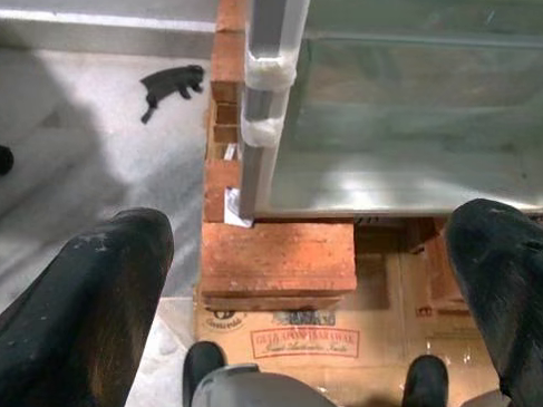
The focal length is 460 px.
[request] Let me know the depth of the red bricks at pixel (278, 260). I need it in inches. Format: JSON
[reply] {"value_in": 23.5}
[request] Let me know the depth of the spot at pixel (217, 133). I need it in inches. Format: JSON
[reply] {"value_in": 32.2}
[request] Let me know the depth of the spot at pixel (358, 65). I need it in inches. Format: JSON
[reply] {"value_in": 17.0}
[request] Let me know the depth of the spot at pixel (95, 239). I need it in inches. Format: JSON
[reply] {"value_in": 3.0}
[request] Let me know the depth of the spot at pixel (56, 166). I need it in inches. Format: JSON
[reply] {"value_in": 31.9}
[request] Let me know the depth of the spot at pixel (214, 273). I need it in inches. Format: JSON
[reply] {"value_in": 23.0}
